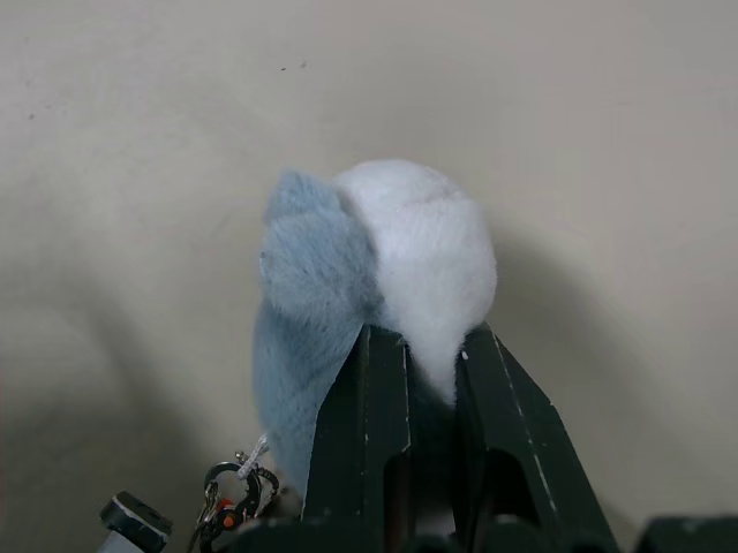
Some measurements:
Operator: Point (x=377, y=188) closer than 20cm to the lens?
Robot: yes
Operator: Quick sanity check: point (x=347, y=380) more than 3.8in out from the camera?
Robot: no
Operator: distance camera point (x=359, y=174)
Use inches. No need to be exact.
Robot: about 4in
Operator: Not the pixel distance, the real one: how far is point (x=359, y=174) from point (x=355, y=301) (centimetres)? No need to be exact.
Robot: about 3cm
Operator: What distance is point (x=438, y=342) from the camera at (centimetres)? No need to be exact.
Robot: about 8cm
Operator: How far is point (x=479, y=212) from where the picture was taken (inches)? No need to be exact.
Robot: about 4in
